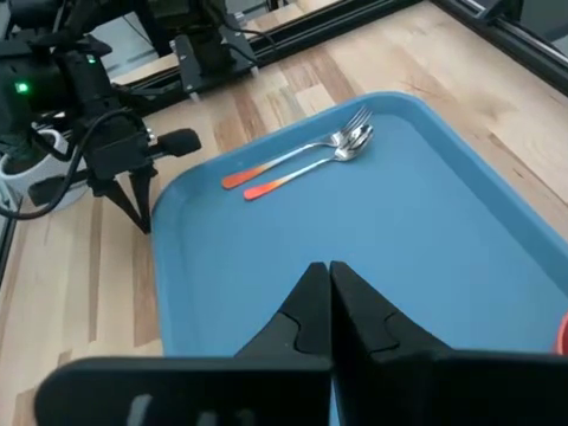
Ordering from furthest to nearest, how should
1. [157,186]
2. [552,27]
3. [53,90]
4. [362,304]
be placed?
[552,27]
[157,186]
[53,90]
[362,304]

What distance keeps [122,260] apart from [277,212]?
0.200m

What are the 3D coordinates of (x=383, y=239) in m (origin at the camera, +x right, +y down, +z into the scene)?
(0.101, 0.027, 0.387)

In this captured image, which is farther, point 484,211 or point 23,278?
point 23,278

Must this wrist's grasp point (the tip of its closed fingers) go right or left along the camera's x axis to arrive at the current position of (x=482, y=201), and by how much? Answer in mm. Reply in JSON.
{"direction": "right", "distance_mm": 187}

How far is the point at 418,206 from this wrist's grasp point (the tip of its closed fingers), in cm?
31.9

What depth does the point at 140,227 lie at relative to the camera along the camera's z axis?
0.461m

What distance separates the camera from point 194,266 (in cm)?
43.1

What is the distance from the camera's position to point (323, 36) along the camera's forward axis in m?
0.641

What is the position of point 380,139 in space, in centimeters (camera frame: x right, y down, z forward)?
(11.8, -9.0, 47.0)

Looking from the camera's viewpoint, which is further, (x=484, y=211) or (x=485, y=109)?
(x=485, y=109)

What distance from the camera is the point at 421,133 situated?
0.455 m

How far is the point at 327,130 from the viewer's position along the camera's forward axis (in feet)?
1.637

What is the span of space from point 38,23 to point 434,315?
456 mm

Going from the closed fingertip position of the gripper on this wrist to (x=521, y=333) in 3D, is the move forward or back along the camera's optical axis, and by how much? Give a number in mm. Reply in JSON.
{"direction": "forward", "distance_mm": 193}

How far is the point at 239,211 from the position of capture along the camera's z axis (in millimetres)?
463

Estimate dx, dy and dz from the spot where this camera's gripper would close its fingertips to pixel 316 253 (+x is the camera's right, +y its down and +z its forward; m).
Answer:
(0.023, 0.022, 0.290)

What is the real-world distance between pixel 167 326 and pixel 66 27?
0.296m

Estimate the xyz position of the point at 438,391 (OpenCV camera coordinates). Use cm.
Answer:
(1.7, 1.9, 4.1)

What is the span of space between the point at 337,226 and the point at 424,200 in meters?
0.094

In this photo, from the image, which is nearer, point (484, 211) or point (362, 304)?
point (362, 304)

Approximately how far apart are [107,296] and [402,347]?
447 mm

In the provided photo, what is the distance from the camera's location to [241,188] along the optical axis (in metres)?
0.485

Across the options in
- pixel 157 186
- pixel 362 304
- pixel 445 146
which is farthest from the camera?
pixel 157 186

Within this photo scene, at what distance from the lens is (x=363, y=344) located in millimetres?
65

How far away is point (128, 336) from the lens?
1.312 feet

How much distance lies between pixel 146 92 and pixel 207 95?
4.05 inches
